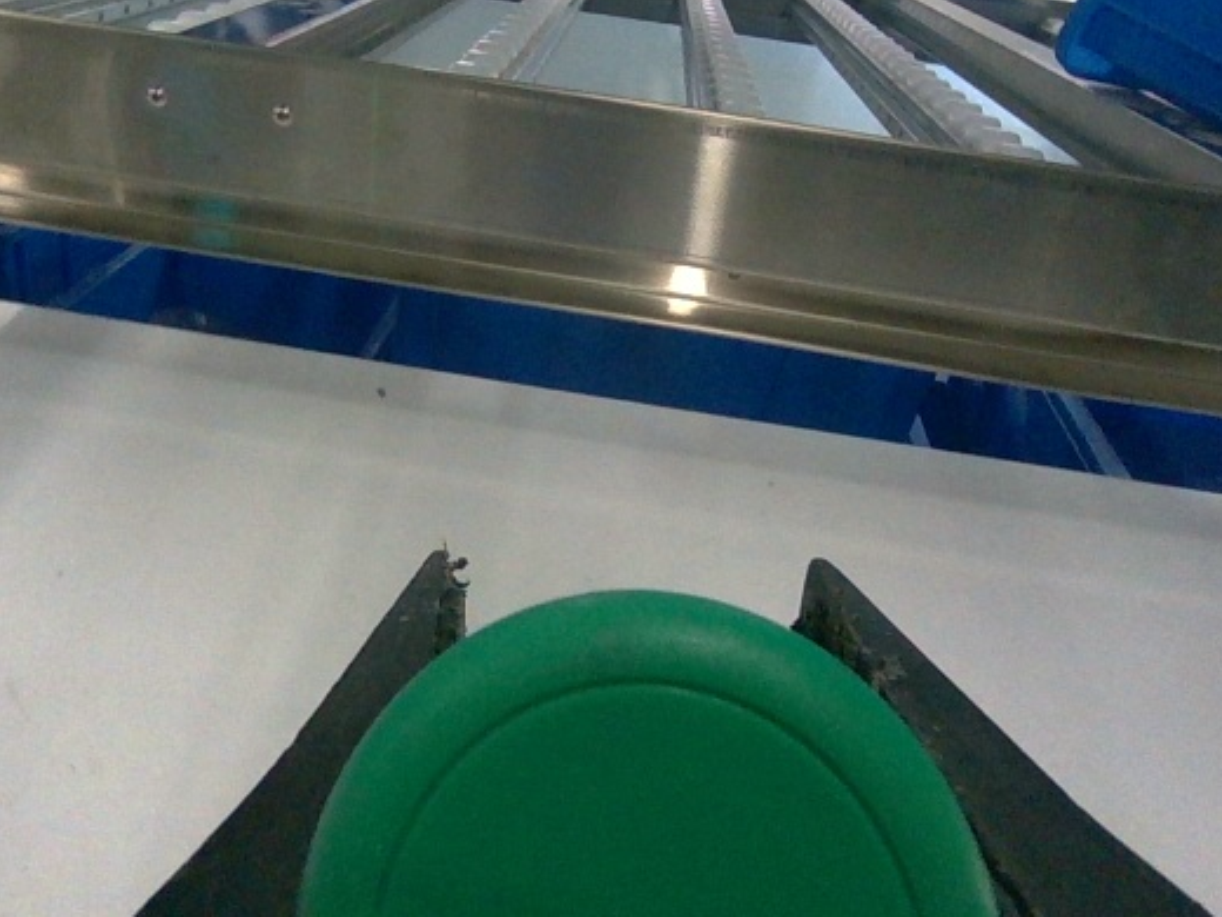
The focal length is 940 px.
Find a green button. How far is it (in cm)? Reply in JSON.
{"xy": [633, 753], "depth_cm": 6.3}
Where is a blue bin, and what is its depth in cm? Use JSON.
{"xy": [1171, 17], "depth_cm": 51.9}
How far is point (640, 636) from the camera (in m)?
0.067
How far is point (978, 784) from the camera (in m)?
0.068
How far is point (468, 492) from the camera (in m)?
0.444
